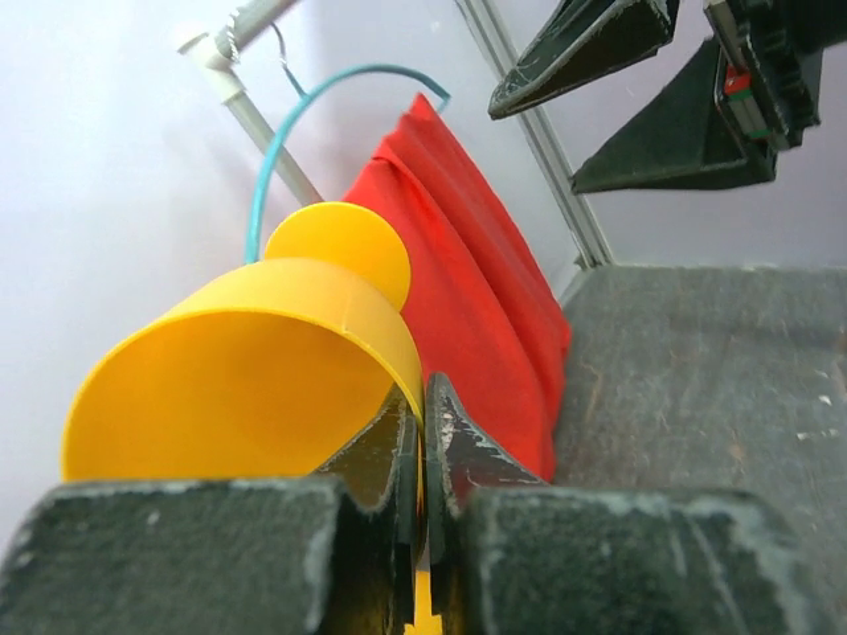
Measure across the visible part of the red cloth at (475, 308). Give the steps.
True size ≈ 37.6 cm
Edge pixels: (386, 138), (554, 459)
Size in the image = √((554 − 386)² + (459 − 138)²) = 362 px
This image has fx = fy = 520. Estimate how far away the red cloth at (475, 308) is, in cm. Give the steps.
Distance = focal length × true size ÷ size in the image = 520 × 37.6 ÷ 362 = 54.0 cm
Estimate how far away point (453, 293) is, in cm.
50.5
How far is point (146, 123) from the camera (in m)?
0.484
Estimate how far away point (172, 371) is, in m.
0.140
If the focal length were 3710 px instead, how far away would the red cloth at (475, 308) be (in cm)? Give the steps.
Distance = focal length × true size ÷ size in the image = 3710 × 37.6 ÷ 362 = 385.3 cm
